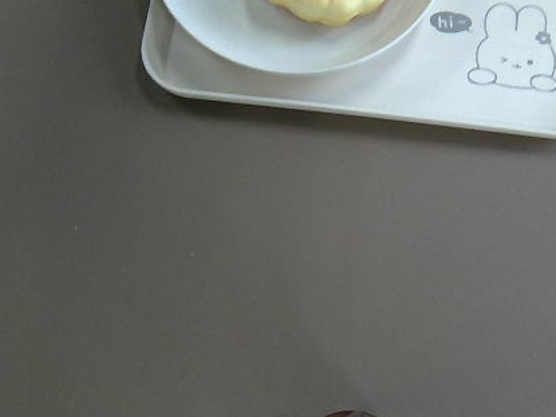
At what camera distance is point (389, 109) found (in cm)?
40.9

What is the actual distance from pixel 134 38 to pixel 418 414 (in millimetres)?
310

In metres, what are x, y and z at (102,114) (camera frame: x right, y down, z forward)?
(-0.116, -0.062, 0.424)

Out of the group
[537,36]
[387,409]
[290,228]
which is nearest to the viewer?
[387,409]

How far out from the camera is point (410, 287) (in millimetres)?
378

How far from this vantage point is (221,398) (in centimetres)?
36.7

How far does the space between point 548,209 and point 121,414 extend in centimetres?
29.3

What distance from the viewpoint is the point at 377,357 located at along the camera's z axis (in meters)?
0.368

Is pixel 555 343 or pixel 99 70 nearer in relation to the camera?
pixel 555 343

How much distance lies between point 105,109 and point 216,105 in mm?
74

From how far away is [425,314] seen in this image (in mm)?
373

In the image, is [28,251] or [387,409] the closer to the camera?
[387,409]

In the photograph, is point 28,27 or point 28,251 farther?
point 28,27

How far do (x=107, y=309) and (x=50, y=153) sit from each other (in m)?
0.112

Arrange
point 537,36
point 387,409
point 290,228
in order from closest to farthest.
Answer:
point 387,409, point 290,228, point 537,36

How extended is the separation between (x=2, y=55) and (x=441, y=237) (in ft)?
1.052

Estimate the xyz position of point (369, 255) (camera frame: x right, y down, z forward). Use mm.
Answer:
(57, 29, 386)

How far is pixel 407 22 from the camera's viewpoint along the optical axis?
1.329 feet

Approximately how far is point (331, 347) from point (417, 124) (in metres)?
0.157

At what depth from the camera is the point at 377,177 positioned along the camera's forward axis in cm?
39.9

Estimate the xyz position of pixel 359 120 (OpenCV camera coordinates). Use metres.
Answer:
(0.054, -0.059, 0.412)

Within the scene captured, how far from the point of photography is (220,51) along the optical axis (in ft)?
1.326

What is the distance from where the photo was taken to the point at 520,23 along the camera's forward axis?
42.3 cm
